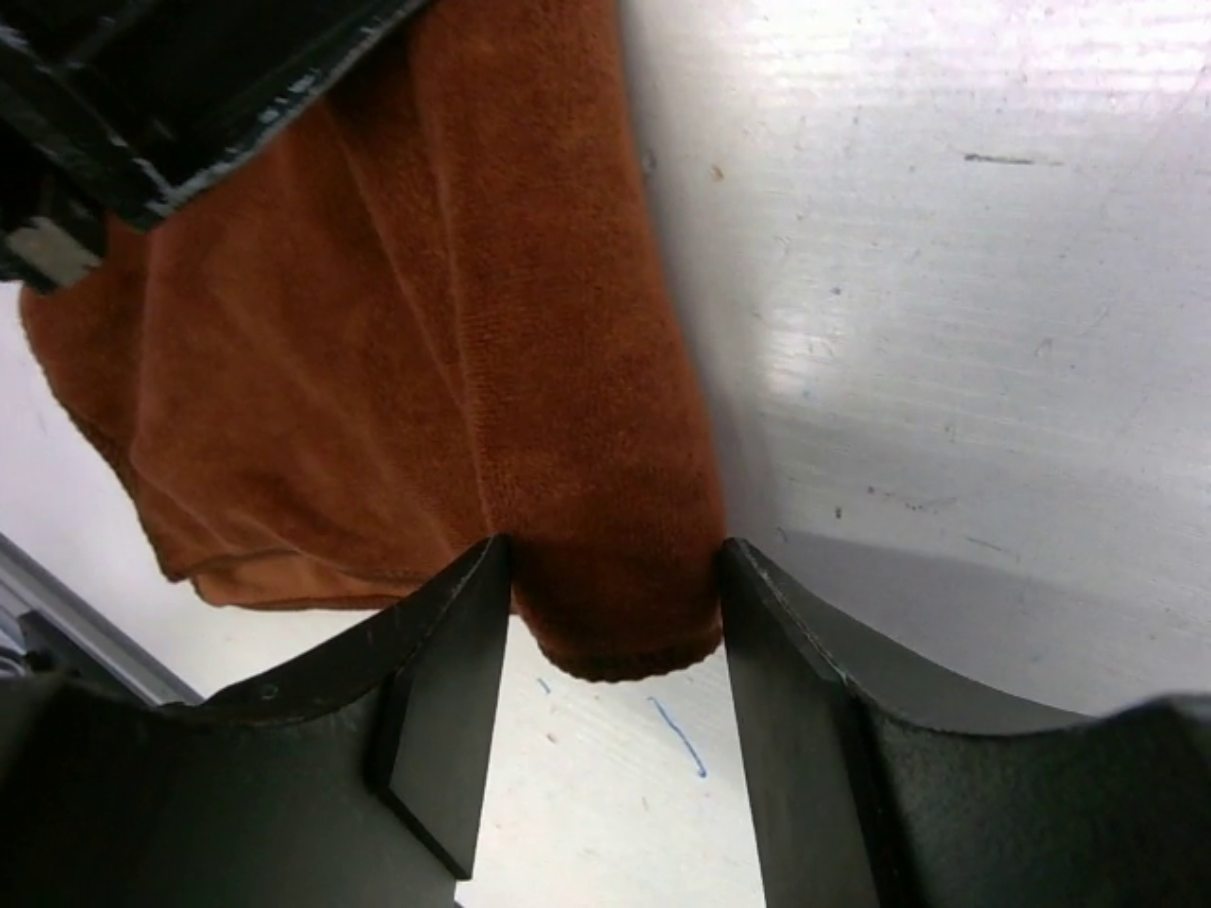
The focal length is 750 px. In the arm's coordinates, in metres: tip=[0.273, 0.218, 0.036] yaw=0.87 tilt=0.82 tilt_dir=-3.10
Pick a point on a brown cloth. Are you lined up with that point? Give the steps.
Brown cloth: at (392, 350)
Where the gripper would land, going straight down: (613, 555)
Offset right in the image ≈ -0.075 m
Offset up in the image ≈ 0.033 m
Image right, in the arm's axes = (cos(yaw), sin(yaw)) = (cos(0.87), sin(0.87)) = (0.645, 0.764)
Image up, in the arm's axes = (-sin(yaw), cos(yaw)) = (-0.764, 0.645)
Move = offset right × image right + offset up × image up = -0.075 × (0.645, 0.764) + 0.033 × (-0.764, 0.645) = (-0.074, -0.036) m
Goal = tip + move = (0.273, 0.218) + (-0.074, -0.036) = (0.199, 0.182) m
Distance to move = √((-0.074)² + (-0.036)²) = 0.082 m
Lined up (within 0.02 m)? 0.082 ≥ 0.02, so no
